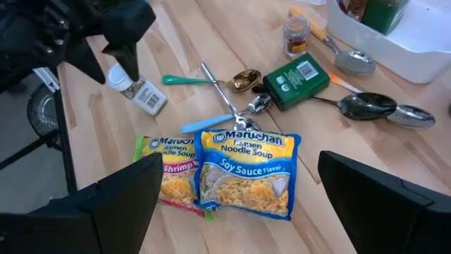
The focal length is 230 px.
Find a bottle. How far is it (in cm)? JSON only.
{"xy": [138, 91], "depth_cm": 36.1}
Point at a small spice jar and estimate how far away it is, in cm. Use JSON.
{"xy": [297, 25], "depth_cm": 34.5}
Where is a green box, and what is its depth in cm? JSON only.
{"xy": [298, 80], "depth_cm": 33.8}
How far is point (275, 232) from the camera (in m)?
0.30
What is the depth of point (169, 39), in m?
0.49
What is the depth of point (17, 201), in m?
1.52
